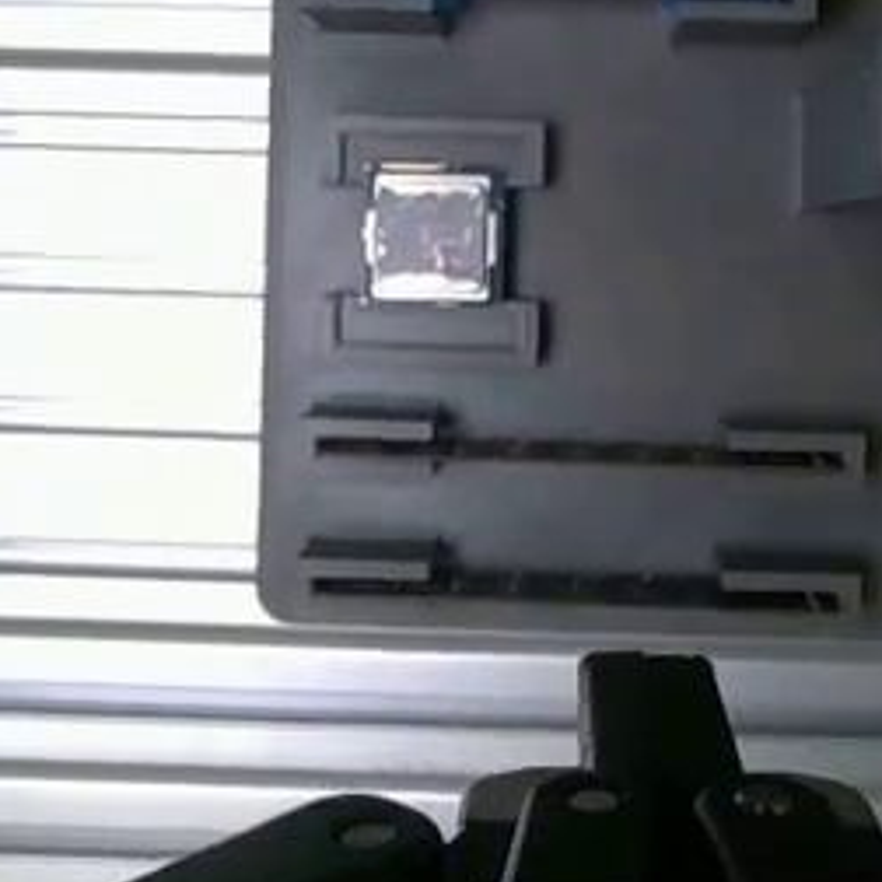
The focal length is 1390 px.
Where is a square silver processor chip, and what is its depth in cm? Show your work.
Position in the image: (435, 222)
Endpoints: (365, 236), (498, 236)
Apparent size = 498 − 365 = 133 px
True size ≈ 3.4 cm
Distance = focal length × true size / apparent size = 1390 × 3.4 / 133 = 35.5 cm
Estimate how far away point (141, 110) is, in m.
0.38
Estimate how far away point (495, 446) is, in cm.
36.7
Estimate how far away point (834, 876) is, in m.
0.10
